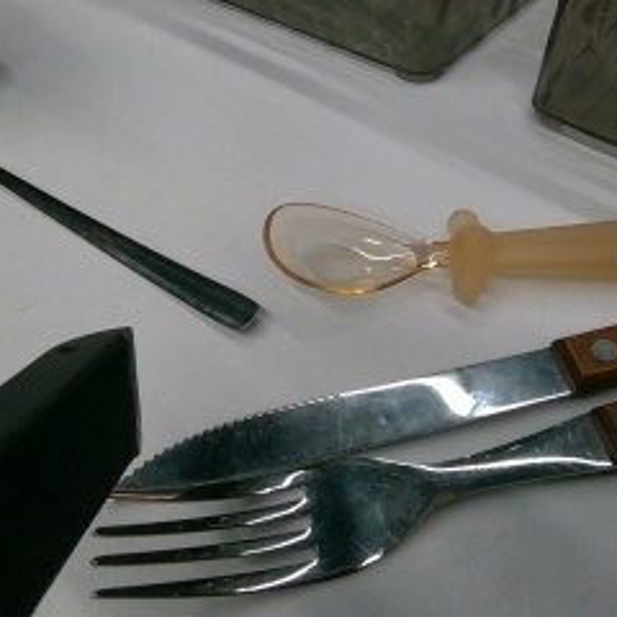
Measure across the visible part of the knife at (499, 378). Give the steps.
Real span ≈ 1.2 cm
Opposite edges: (496, 362), (507, 409)
Span in pixels = sqrt((507 - 496)^2 + (409 - 362)^2) = 48 px
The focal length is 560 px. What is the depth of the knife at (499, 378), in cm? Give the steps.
Depth = focal length * real span / span in pixels = 560 * 1.2 / 48 = 14.0 cm
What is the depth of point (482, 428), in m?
0.127
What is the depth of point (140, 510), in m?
0.121
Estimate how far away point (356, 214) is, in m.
0.169
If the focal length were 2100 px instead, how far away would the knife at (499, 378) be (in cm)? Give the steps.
Depth = focal length * real span / span in pixels = 2100 * 1.2 / 48 = 52.5 cm
